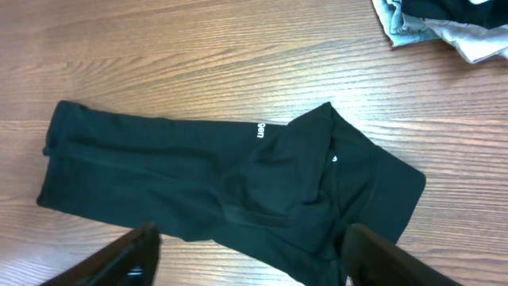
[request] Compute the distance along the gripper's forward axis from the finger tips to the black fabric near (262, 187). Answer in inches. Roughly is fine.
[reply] 9 inches
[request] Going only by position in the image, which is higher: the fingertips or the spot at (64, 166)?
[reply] the spot at (64, 166)
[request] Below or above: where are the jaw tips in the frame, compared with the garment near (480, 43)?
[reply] below
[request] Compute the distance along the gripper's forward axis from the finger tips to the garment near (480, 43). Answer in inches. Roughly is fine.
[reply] 9 inches
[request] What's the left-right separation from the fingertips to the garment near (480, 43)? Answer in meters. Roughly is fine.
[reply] right by 0.25 meters
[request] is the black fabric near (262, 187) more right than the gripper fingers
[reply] yes
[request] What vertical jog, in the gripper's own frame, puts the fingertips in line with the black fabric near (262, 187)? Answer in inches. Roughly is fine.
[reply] down by 5 inches
